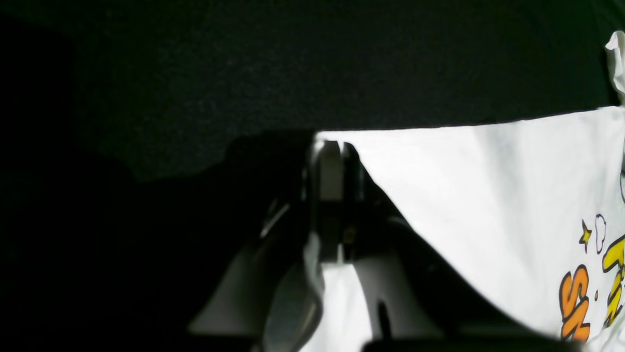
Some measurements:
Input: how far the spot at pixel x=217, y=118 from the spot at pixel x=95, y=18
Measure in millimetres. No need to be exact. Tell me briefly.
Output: It comes to 46 mm.
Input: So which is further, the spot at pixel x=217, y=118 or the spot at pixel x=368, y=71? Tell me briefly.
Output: The spot at pixel x=368, y=71 is farther.
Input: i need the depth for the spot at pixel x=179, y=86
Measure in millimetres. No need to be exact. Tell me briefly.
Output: Somewhere near 102 mm.
